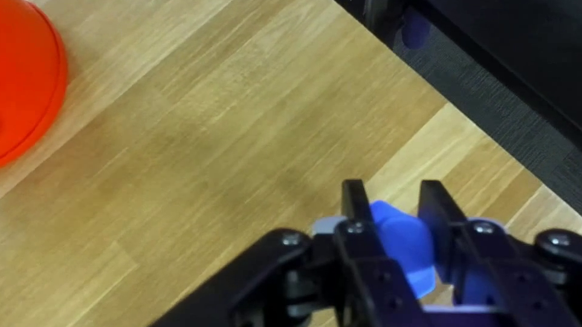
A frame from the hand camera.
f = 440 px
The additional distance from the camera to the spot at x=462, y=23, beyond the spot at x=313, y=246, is 13 cm.
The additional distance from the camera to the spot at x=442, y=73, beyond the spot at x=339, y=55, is 82 cm.
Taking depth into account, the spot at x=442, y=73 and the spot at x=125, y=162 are 98 cm apart.
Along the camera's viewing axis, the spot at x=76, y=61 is 27 cm out.
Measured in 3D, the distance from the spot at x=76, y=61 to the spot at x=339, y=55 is 16 cm.
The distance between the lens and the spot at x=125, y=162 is 26 cm.
